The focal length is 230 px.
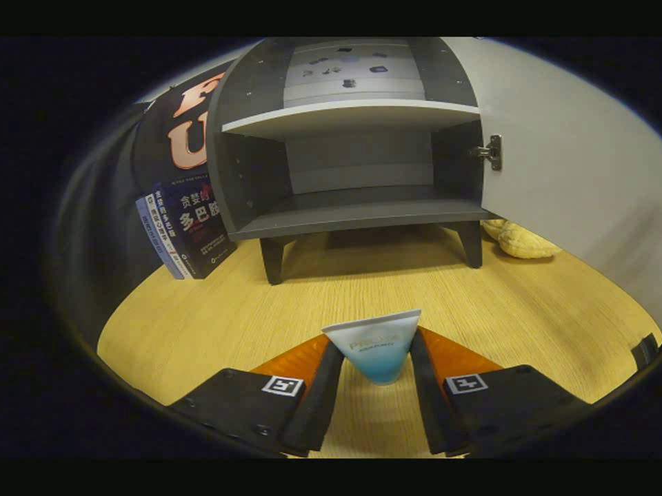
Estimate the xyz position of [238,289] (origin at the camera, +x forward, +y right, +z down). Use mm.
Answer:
(335, -150, 73)

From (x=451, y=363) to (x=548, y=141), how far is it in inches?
9.64

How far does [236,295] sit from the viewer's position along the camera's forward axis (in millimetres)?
322

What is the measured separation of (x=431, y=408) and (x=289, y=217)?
0.313m

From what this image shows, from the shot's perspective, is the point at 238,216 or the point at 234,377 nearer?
the point at 234,377

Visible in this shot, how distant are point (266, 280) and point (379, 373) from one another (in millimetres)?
267

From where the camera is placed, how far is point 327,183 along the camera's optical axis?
1.826ft

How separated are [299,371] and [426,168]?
1.924ft

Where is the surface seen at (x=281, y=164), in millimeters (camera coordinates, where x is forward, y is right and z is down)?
(491, -124, -223)

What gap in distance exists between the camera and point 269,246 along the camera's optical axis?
1.097 feet

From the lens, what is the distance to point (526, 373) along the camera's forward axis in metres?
0.051

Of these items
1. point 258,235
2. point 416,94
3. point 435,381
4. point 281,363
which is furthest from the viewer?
point 416,94

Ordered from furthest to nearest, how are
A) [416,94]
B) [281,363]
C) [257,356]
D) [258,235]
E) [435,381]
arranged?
[416,94] > [258,235] > [257,356] > [281,363] > [435,381]

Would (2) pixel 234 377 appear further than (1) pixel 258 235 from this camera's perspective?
No

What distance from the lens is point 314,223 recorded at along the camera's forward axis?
0.285 meters

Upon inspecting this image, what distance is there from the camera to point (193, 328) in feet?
0.836

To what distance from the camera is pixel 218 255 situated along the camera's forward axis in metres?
0.453

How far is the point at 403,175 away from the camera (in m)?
0.531

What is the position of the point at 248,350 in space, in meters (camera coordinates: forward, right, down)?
(0.216, -0.098, 0.126)

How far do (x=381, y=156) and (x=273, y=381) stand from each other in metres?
0.572

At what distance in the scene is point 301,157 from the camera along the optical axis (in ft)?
1.745

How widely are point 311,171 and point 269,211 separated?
8.78 inches

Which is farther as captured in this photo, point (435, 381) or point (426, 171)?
point (426, 171)
